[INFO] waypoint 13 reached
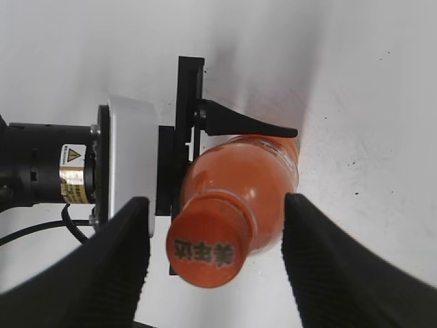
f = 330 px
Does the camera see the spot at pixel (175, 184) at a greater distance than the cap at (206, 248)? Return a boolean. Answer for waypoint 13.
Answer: True
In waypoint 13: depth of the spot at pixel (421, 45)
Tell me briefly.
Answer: 30.5 cm or so.
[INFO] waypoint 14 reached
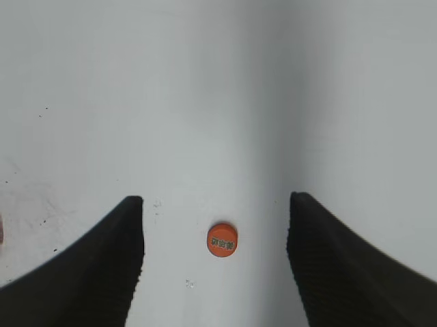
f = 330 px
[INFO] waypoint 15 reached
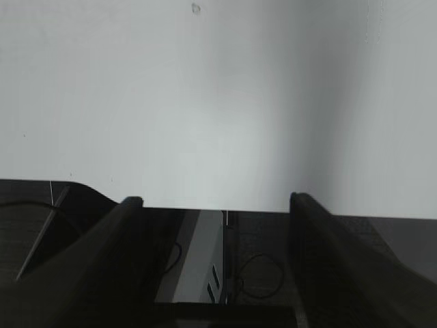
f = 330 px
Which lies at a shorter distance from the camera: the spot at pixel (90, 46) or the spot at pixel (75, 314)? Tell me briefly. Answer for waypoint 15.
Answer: The spot at pixel (75, 314), I think.
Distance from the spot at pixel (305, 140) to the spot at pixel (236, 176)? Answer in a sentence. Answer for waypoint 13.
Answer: It comes to 20.1 cm.
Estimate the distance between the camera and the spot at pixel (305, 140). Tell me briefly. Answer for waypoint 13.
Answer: Close to 33.8 cm.
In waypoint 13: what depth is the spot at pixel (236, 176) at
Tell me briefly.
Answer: Roughly 15.4 cm.
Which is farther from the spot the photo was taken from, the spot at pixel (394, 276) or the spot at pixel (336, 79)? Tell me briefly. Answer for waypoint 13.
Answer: the spot at pixel (336, 79)
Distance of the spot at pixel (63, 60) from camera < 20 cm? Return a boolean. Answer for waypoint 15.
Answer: False
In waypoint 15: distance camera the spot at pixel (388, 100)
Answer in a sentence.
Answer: I'd say 28.2 cm.
